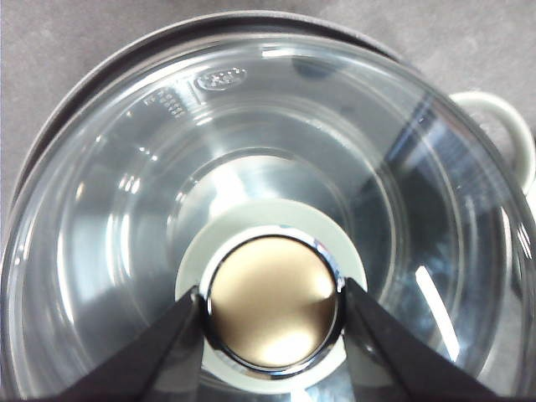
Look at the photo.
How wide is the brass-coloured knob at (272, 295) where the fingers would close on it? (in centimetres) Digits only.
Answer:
3.8
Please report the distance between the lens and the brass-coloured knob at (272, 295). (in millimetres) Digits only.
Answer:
117
